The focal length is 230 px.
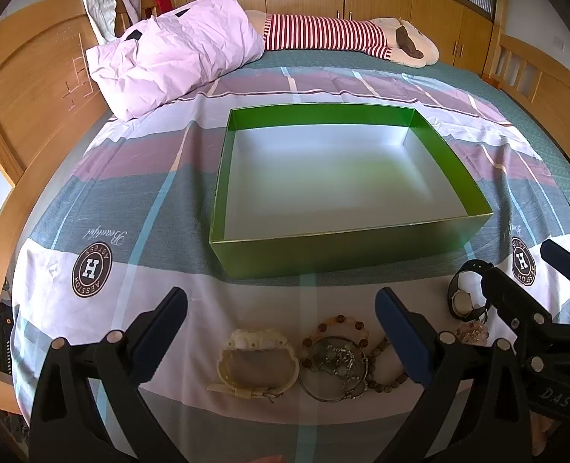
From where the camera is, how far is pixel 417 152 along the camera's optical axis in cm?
30.1

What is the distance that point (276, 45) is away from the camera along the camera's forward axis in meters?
0.704

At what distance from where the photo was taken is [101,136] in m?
0.407

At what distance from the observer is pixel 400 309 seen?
0.088 m

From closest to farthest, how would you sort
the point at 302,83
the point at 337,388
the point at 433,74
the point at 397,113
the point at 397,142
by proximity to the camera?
1. the point at 337,388
2. the point at 397,113
3. the point at 397,142
4. the point at 302,83
5. the point at 433,74

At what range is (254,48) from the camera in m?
0.569

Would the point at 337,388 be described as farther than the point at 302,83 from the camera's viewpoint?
No

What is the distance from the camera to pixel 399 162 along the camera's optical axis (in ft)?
1.027

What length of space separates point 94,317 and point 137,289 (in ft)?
0.244

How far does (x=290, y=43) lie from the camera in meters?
0.702

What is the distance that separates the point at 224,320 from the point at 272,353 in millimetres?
53

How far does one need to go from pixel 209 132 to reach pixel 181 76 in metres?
0.258

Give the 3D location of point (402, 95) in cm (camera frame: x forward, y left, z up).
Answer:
(46.6, -30.4, 34.6)

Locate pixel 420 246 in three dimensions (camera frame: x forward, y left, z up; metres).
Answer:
(0.201, -0.134, -0.015)

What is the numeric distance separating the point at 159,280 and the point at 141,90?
48.3 cm

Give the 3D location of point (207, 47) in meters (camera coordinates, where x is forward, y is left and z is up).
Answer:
(0.458, 0.208, 0.500)

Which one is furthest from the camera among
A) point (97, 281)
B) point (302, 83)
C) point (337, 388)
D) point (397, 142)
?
point (302, 83)

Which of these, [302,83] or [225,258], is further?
[302,83]

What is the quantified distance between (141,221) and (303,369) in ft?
0.854

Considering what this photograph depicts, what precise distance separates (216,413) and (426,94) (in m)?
0.802

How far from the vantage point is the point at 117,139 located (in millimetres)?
388

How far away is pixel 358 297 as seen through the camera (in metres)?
0.208

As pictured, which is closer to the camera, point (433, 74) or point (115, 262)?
point (115, 262)
